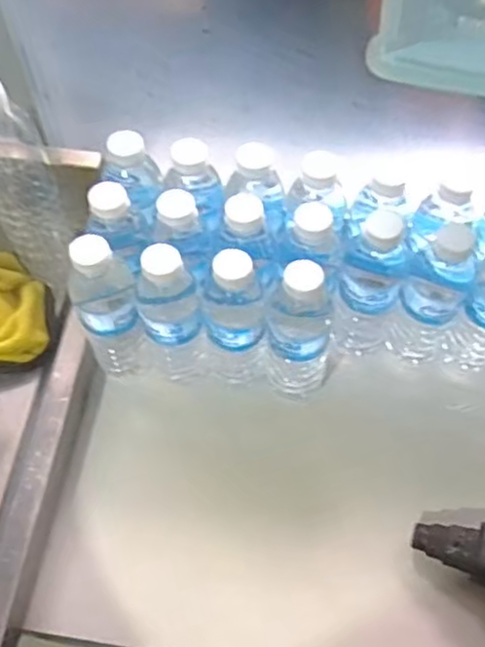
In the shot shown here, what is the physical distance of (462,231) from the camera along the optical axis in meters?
0.541

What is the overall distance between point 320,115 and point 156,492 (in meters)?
0.378

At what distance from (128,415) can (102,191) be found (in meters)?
0.219

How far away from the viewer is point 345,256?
0.604 m

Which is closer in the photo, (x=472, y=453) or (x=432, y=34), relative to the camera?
(x=432, y=34)

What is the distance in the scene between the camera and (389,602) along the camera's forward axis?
565 mm

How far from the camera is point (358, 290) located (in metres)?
0.602

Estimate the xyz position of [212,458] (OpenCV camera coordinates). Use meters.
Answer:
(-0.030, 0.138, 0.661)

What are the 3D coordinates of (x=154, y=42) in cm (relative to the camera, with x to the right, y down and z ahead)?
(-7.4, -23.4, 59.8)

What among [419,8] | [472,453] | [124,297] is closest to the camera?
[419,8]

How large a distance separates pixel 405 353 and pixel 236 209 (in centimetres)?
24.2

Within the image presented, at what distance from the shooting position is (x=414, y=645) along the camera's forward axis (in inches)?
20.93

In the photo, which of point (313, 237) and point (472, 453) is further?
point (472, 453)

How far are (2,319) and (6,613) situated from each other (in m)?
0.272

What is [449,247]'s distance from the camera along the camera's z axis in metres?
0.545

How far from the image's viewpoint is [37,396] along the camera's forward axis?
0.621m

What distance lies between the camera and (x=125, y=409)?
2.181 ft

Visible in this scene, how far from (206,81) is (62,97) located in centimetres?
14.3

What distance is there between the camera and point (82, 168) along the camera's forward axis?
641mm

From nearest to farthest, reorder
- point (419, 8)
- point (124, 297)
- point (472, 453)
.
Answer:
point (419, 8) < point (124, 297) < point (472, 453)

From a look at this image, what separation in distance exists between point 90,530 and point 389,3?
498mm

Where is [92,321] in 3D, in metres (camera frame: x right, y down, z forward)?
(-0.132, 0.000, 0.589)

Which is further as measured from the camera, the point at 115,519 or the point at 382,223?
the point at 115,519
